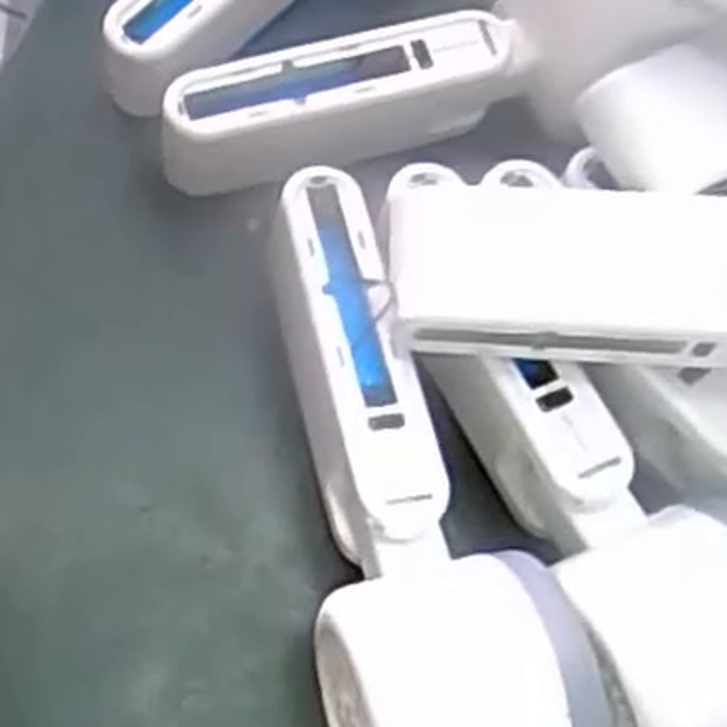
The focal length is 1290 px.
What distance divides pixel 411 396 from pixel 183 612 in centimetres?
8.3

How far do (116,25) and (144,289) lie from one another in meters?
0.076

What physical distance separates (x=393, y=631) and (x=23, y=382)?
122mm

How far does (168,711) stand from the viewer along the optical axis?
0.338 m

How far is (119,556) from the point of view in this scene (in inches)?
13.44

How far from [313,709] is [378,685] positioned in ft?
0.139

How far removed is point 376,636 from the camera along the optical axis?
1.041ft

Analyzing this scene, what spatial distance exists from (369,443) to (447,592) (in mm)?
40

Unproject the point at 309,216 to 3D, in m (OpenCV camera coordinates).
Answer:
(-0.015, -0.040, 0.350)

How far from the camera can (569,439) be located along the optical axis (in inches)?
13.43

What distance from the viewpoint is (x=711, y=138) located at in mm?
368

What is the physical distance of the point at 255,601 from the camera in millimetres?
353

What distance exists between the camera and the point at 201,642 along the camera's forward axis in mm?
345

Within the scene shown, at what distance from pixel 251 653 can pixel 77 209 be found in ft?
0.445

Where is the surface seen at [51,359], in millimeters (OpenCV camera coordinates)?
(-88, -1, 357)

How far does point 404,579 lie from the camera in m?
0.325

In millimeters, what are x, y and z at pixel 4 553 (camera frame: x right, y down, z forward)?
(-94, 50, 334)

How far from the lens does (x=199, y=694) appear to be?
34.2cm
